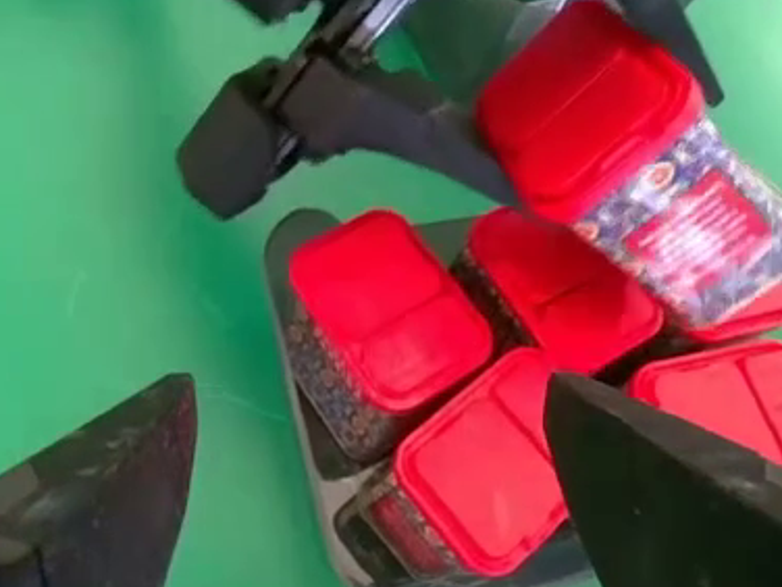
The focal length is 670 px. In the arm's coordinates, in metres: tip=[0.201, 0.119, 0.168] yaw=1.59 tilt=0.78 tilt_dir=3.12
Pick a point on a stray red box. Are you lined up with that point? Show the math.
Stray red box: at (389, 338)
Where the gripper would land if it went straight down: (340, 502)
Error right in the image ≈ 0.014 m
Error up in the image ≈ 0.047 m
Image right, in the arm's axes = (cos(yaw), sin(yaw)) = (cos(1.59), sin(1.59)) = (-0.019, 1.000)
Image up, in the arm's axes = (-sin(yaw), cos(yaw)) = (-1.000, -0.019)
Move = error right * image right + error up * image up = 0.014 * (-0.019, 1.000) + 0.047 * (-1.000, -0.019) = (-0.047, 0.013) m
New position = tip + move = (0.201, 0.119) + (-0.047, 0.013) = (0.154, 0.132) m
Distance to move = sqrt((-0.047)^2 + 0.013^2) = 0.049 m
Lined up (within 0.02 m)? 0.049 >= 0.02, so no
